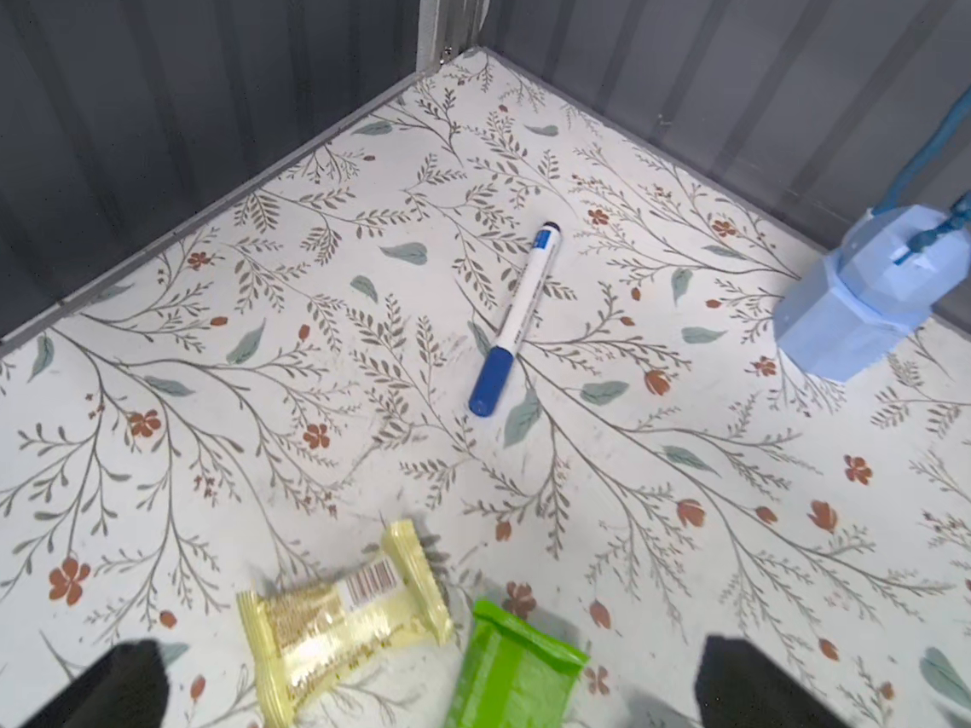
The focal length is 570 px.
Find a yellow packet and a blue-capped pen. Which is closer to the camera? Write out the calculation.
Yellow packet: pixel (344, 632), depth ≈ 24.4 cm
Blue-capped pen: pixel (519, 317), depth ≈ 34.5 cm
Comparison: 24.4 < 34.5
Closer: yellow packet
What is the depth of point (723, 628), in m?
0.279
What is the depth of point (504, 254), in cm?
39.2
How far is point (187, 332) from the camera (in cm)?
33.7
